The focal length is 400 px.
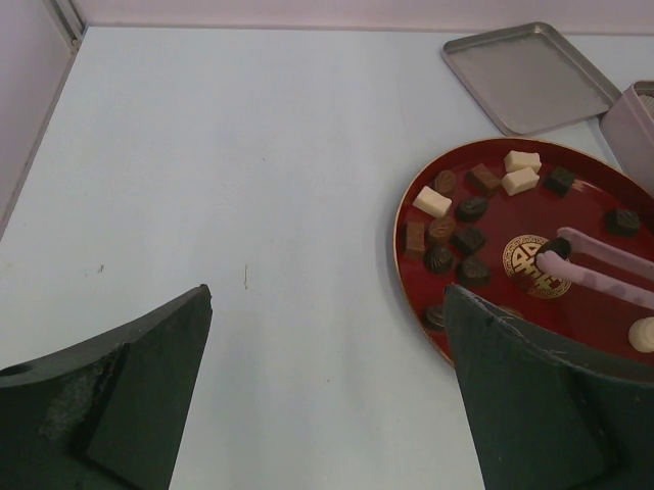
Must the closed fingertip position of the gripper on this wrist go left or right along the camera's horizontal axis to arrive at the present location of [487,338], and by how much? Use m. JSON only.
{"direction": "right", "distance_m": 0.045}

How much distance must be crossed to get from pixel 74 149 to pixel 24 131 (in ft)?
0.25

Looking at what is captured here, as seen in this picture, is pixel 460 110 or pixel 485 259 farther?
pixel 460 110

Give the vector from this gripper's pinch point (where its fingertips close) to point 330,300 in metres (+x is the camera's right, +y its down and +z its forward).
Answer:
(0.002, 0.032, 0.227)

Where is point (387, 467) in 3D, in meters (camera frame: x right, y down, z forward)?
(0.045, 0.172, 0.312)

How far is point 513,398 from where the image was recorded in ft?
0.31

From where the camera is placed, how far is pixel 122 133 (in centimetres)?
46.6

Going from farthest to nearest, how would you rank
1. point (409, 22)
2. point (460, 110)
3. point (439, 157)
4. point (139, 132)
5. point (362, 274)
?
point (409, 22) > point (460, 110) > point (139, 132) > point (439, 157) > point (362, 274)

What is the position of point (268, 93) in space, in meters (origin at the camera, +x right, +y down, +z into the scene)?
(-0.080, -0.198, 0.508)

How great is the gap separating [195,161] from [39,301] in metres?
0.21

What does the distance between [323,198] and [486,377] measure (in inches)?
13.33

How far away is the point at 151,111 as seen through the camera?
48.5 centimetres

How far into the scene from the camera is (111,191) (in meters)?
0.43

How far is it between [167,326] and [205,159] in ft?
1.23

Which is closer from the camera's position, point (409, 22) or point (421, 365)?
point (421, 365)

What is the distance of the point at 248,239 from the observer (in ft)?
1.33

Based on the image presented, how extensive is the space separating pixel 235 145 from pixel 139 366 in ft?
1.32

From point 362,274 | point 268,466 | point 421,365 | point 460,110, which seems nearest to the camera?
point 268,466

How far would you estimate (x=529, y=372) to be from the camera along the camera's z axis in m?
0.09

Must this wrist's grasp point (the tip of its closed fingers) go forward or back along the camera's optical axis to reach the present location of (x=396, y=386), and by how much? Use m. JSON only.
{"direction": "forward", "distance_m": 0.192}

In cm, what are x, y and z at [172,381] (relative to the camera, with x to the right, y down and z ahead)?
(-4.6, 3.8, 11.4)

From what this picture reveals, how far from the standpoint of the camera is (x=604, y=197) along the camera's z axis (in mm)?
444

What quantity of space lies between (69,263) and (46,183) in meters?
0.11

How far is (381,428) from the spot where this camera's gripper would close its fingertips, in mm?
223

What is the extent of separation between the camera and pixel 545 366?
0.08 meters

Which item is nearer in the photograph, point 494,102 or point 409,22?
point 494,102

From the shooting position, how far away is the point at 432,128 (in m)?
0.49
